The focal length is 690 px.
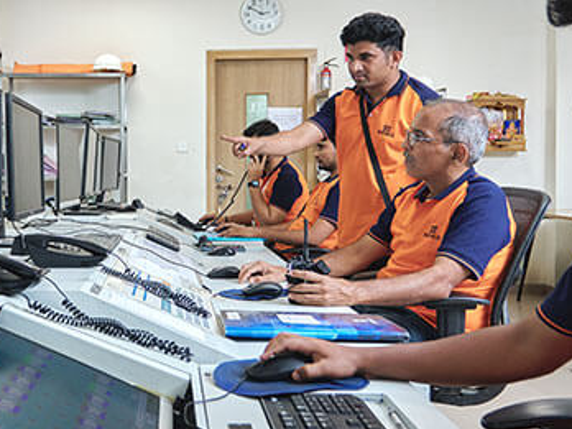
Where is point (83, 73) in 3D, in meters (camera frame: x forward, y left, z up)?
(5.54, 1.70, 1.18)

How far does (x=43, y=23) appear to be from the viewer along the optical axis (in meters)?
5.82

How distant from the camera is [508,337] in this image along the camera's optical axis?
46.0 inches

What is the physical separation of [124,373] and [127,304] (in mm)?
216

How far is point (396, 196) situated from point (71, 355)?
184 cm

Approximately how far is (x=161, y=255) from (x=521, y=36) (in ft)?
16.6

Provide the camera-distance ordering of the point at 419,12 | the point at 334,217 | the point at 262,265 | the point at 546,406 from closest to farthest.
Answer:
1. the point at 546,406
2. the point at 262,265
3. the point at 334,217
4. the point at 419,12

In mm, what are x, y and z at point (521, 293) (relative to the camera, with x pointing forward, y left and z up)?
(5846, -1836, -624)

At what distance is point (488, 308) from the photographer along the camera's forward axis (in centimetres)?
203

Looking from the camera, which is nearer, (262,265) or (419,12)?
(262,265)

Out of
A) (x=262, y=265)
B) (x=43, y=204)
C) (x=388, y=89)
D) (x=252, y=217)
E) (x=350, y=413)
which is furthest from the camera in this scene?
(x=252, y=217)

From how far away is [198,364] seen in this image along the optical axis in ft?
3.56

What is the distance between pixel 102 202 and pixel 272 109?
8.35ft

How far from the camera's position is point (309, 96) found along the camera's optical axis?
242 inches

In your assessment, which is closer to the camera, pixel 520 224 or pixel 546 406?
pixel 546 406

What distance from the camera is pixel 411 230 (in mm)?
2235

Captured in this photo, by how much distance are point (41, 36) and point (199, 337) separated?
537 centimetres

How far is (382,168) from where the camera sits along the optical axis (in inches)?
113

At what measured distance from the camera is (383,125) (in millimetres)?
2840

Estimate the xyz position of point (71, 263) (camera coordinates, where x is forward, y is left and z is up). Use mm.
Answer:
(1429, 461, -106)

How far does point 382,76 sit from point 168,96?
3.53m

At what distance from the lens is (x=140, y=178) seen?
6029 millimetres

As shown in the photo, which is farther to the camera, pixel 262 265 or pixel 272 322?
pixel 262 265
